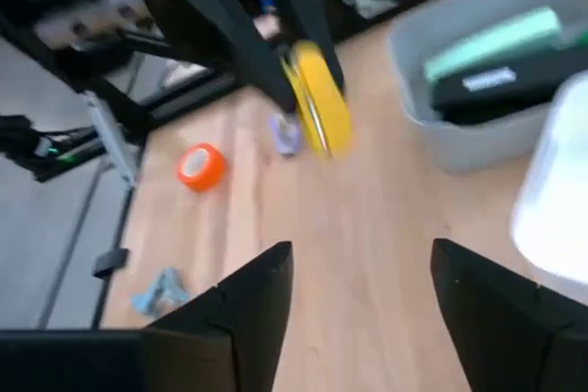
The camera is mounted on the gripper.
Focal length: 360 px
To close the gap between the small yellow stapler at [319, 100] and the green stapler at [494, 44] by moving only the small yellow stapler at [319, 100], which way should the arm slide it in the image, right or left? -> right
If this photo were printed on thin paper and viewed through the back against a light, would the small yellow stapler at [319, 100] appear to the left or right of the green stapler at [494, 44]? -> right
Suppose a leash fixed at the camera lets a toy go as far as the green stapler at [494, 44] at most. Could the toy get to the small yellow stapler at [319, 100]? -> yes
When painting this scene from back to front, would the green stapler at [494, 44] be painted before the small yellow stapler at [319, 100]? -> yes
